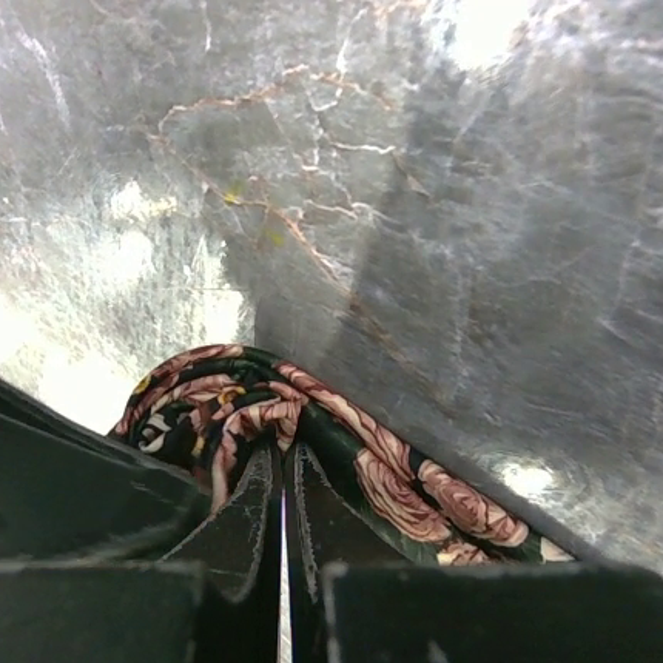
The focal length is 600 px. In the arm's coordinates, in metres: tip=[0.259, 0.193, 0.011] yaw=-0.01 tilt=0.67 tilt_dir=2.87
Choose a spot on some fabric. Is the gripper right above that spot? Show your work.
Fabric: at (213, 393)
Where the gripper would land: (305, 438)
Gap right in the image ~ -0.016 m
Gap up in the image ~ 0.017 m
Image right, in the arm's axes = (cos(yaw), sin(yaw)) = (cos(-0.01), sin(-0.01)) = (1.000, -0.010)
Image up, in the arm's axes = (-sin(yaw), cos(yaw)) = (0.010, 1.000)
Move = gap right * image right + gap up * image up = -0.016 * (1.000, -0.010) + 0.017 * (0.010, 1.000) = (-0.016, 0.017) m
Goal = tip + move = (0.259, 0.193) + (-0.016, 0.017) = (0.243, 0.210) m
Length of the move = sqrt((-0.016)**2 + 0.017**2) = 0.023 m
Lined up (within 0.02 m)? 0.023 >= 0.02, so no
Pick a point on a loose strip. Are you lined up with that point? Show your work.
Loose strip: at (454, 509)
Where the gripper would land: (305, 438)
Gap right in the image ~ 0.043 m
Gap up in the image ~ 0.012 m, ignoring height (the point only appears below the landing spot because of the viewpoint)
Image right, in the arm's axes = (cos(yaw), sin(yaw)) = (cos(-0.01), sin(-0.01)) = (1.000, -0.010)
Image up, in the arm's axes = (-sin(yaw), cos(yaw)) = (0.010, 1.000)
Move = gap right * image right + gap up * image up = 0.043 * (1.000, -0.010) + 0.012 * (0.010, 1.000) = (0.043, 0.012) m
Goal = tip + move = (0.259, 0.193) + (0.043, 0.012) = (0.302, 0.205) m
Length of the move = sqrt(0.043**2 + 0.012**2) = 0.045 m
Lined up (within 0.02 m)? 0.045 >= 0.02, so no
